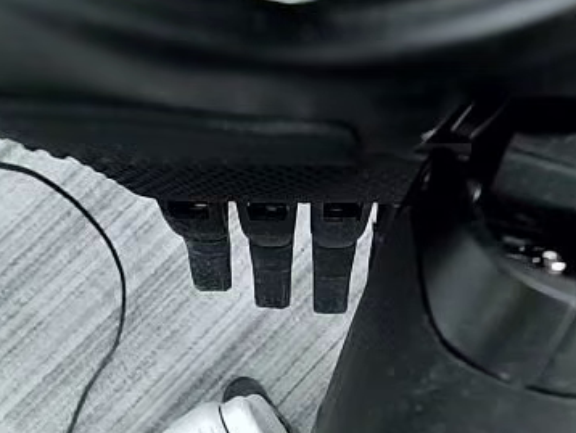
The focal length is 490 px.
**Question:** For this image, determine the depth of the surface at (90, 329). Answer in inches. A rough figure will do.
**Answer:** Around 23 inches.

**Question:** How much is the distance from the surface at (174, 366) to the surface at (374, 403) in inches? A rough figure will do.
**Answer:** That's roughly 23 inches.

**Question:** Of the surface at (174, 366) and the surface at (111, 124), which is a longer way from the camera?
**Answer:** I think the surface at (174, 366).

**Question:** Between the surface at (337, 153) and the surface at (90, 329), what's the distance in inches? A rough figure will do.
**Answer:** I get 23 inches.

